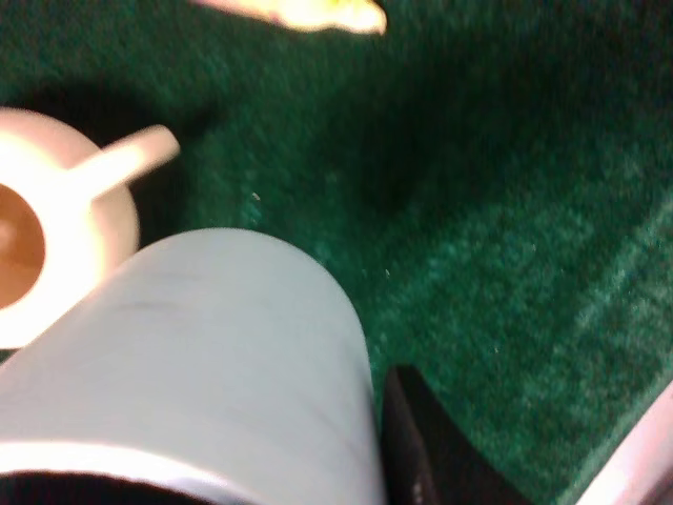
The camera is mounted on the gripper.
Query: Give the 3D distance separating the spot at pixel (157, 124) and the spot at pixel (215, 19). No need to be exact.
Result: 0.05 metres
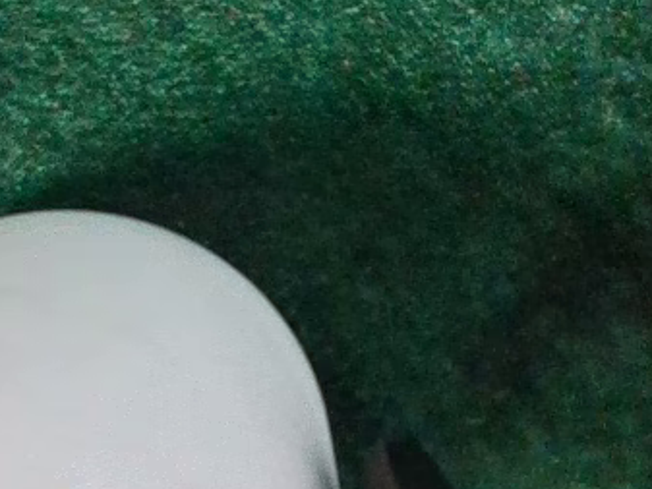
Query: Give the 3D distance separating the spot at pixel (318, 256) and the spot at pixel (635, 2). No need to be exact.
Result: 0.06 metres
